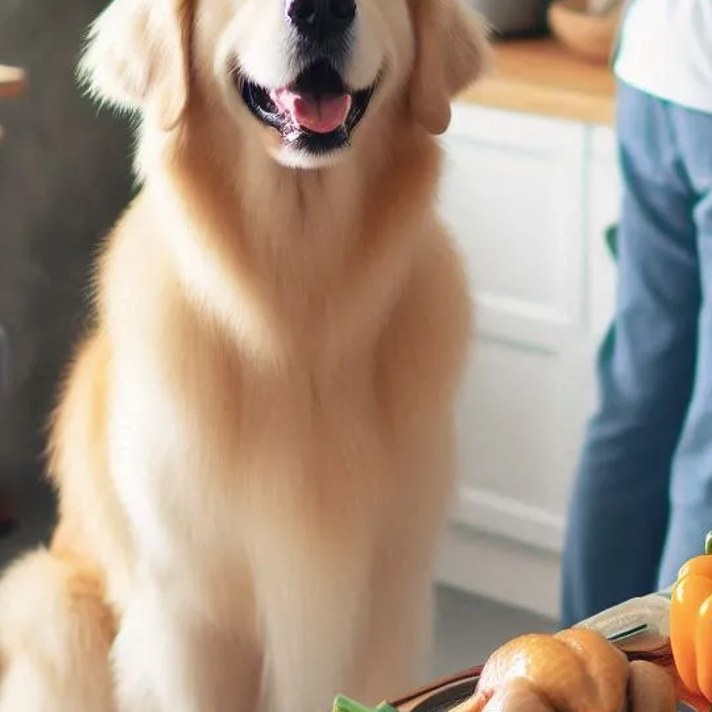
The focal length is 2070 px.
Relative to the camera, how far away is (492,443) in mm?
3468

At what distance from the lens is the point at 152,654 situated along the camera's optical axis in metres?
2.39

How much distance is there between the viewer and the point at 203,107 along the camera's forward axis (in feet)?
7.20

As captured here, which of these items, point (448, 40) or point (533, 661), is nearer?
point (533, 661)

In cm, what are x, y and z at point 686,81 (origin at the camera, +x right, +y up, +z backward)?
(40, 34, -251)

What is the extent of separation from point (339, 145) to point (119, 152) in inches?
85.9

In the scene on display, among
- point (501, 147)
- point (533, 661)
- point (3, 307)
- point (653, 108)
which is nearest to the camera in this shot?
point (533, 661)

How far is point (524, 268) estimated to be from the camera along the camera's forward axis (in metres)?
3.32

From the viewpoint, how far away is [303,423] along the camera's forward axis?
2269 mm

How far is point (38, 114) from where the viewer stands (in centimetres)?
409

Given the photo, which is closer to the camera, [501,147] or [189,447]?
[189,447]

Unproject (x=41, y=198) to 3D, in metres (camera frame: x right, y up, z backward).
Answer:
(-0.62, 0.31, -4.14)

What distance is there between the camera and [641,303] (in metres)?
2.66

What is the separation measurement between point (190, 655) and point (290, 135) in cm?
62

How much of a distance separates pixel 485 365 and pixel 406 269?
3.82 ft

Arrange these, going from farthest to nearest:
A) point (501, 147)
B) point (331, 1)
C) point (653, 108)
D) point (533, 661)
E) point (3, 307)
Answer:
point (3, 307)
point (501, 147)
point (653, 108)
point (331, 1)
point (533, 661)

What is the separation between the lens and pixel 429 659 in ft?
8.13

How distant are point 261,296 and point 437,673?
104 cm

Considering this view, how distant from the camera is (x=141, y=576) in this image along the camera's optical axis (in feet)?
7.75

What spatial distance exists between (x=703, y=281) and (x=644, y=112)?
0.23 m

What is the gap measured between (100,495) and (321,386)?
1.07 feet

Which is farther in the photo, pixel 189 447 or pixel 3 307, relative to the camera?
pixel 3 307

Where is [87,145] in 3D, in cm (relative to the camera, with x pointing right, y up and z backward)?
(-54, 42, -418)
